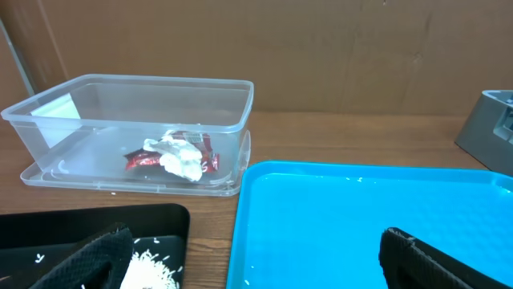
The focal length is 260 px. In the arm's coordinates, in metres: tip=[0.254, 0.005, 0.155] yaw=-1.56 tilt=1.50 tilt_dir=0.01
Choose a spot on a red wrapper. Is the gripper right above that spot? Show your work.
Red wrapper: at (145, 159)
Going straight down, the gripper lands: below the picture
Gap right in the picture ≈ -0.145 m
Gap up in the picture ≈ 0.224 m
Picture right, in the arm's axes = (cos(yaw), sin(yaw)) = (cos(-1.56), sin(-1.56)) = (0.011, -1.000)
Picture up, in the arm's axes = (-sin(yaw), cos(yaw)) = (1.000, 0.011)
Move = gap right * picture right + gap up * picture up = -0.145 * (0.011, -1.000) + 0.224 * (1.000, 0.011) = (0.222, 0.147) m
Goal = tip + move = (0.254, 0.005) + (0.222, 0.147) = (0.476, 0.152) m
Distance to move = sqrt(0.222^2 + 0.147^2) = 0.266 m
Lined up (within 0.02 m)? 0.266 >= 0.02, so no
